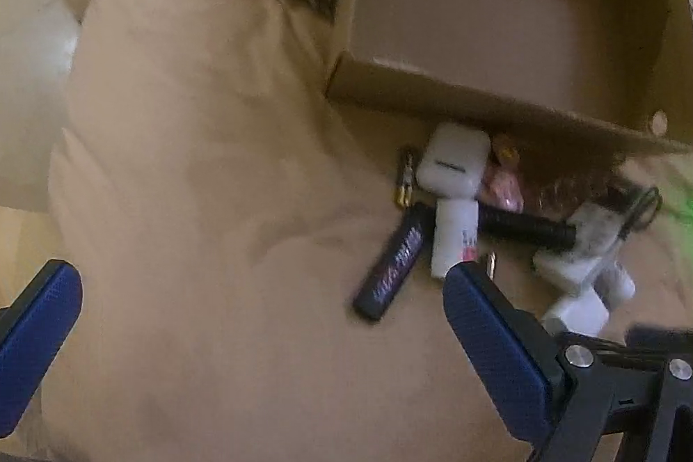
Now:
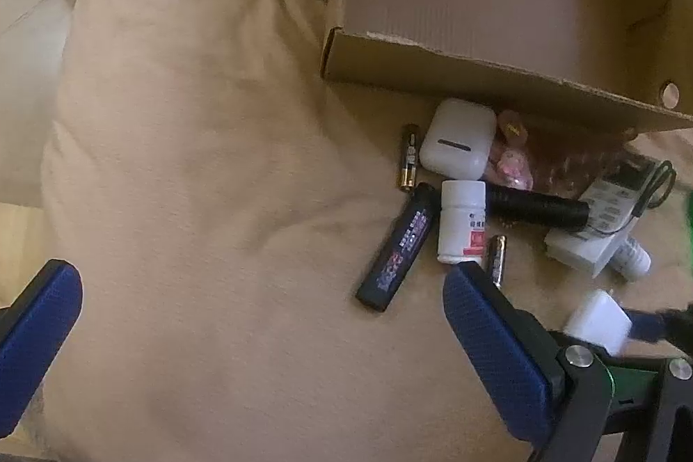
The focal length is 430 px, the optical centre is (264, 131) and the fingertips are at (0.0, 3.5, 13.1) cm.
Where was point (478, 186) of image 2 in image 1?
[471, 206]
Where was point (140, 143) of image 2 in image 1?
[148, 151]
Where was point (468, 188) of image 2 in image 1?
[462, 207]
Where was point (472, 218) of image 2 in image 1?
[464, 235]
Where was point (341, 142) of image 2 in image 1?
[342, 160]
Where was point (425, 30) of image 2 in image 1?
[427, 56]
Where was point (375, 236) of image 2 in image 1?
[373, 249]
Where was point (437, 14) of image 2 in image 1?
[440, 40]
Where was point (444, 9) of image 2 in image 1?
[445, 35]
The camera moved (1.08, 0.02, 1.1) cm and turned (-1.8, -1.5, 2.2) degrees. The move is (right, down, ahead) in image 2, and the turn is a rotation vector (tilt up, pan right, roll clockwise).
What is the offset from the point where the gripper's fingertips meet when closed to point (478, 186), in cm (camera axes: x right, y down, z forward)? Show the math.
Match in image 1: (471, 206)
Lens distortion: too large to triangulate
Depth by eye ≈ 22.8 cm
Right of the camera ≈ 12.5 cm
Down from the camera ≈ 3.2 cm
Offset = (right, down, depth) − fingertips = (12.5, 3.2, 22.8) − (0.0, 3.5, 13.1) = (12.5, -0.3, 9.7) cm
Is that point where the fingertips would close? no
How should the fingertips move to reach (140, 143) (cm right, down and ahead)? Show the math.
Match in image 1: (148, 151)
Lens distortion: small
With the camera's turn undone = (148, 151) rotated by (1.8, 1.5, -2.2) degrees = (161, 142)
Parallax in x = 161 − 140 = 21 px
Pixels from centre = 161 − 264 = -103 px
Depth = (focal length × move right − pixels from centre × move ahead) ÷ parallax = (430 × 1.08 − (-103) × 1.1) ÷ 21 = (464.4 − (-113.3)) ÷ 21 = 577.7 ÷ 21 = 27.5 cm
Right of the camera ≈ -8.2 cm
Down from the camera ≈ 0.8 cm
Offset = (right, down, depth) − fingertips = (-8.2, 0.8, 27.5) − (0.0, 3.5, 13.1) = (-8.2, -2.7, 14.4) cm
Is that point where the fingertips would close? no
